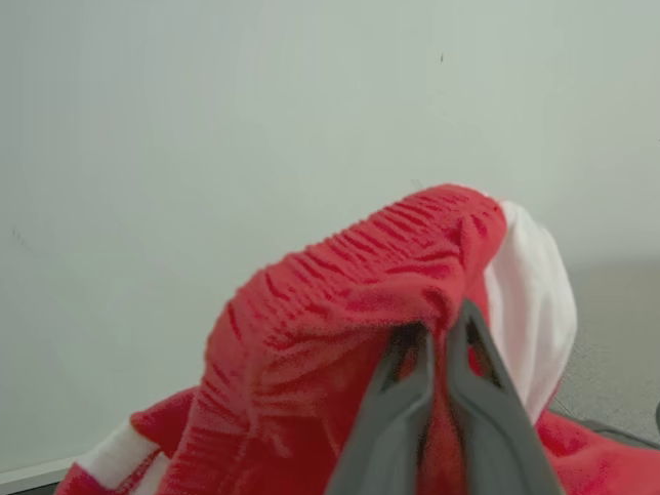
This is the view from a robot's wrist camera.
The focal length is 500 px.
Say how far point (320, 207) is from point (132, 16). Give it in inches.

10.4 inches

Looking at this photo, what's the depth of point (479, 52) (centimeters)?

60.3 centimeters

